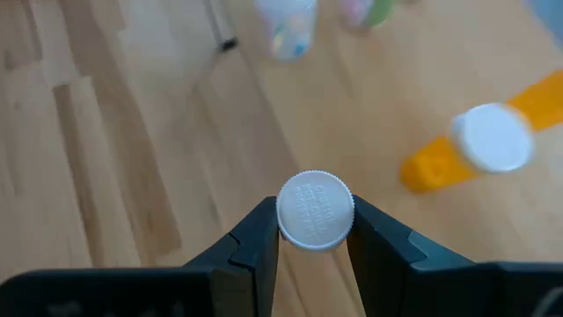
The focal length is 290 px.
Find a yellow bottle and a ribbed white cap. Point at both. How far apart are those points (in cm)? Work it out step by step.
Yellow bottle: at (487, 145), depth ≈ 10.2 cm
Ribbed white cap: at (315, 201), depth ≈ 9.4 cm
Difference across the image ≈ 6.6 cm
Depth difference = 10.2 − 9.4 = 0.8 cm
Distance = √(difference across the image² + depth difference²) = √(6.6² + 0.8²) = 6.6 cm
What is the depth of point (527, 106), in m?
0.144
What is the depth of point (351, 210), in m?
0.092
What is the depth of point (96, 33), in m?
0.348
